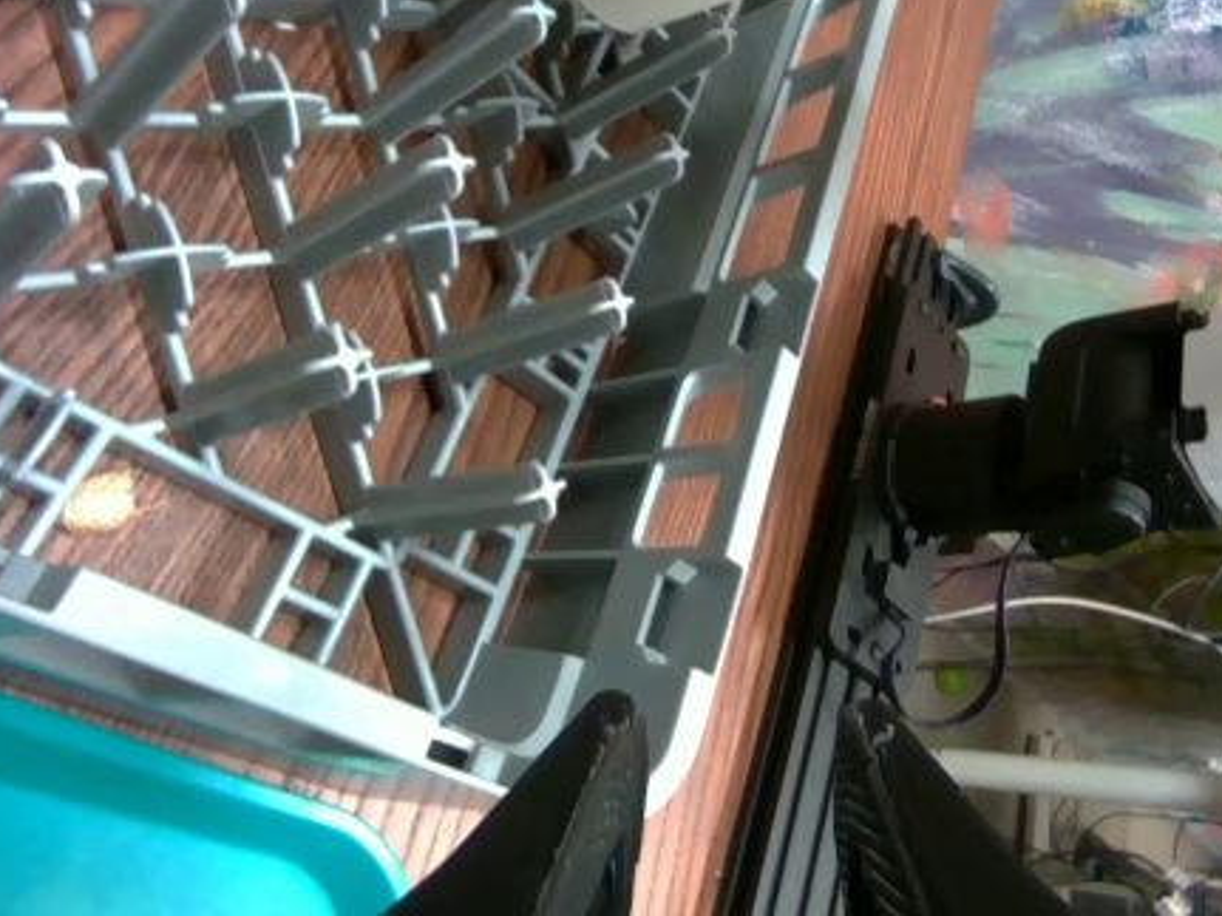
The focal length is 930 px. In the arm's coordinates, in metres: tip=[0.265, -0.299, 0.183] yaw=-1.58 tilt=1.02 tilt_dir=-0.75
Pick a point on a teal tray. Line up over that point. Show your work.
Teal tray: pixel (12, 812)
Going straight down, the gripper lands at: (325, 684)
Offset right in the image ≈ -0.022 m
Offset up in the image ≈ -0.032 m
Image right, in the arm's axes = (cos(yaw), sin(yaw)) = (cos(-1.58), sin(-1.58)) = (-0.009, -1.000)
Image up, in the arm's axes = (-sin(yaw), cos(yaw)) = (1.000, -0.009)
Move = offset right * image right + offset up * image up = -0.022 * (-0.009, -1.000) + (-0.032) * (1.000, -0.009) = (-0.032, 0.022) m
Target = tip + move = (0.265, -0.299) + (-0.032, 0.022) = (0.233, -0.277) m
Length of the move = sqrt((-0.032)^2 + 0.022^2) = 0.039 m
Lined up to begin with (within 0.02 m)? 0.039 >= 0.02, so no
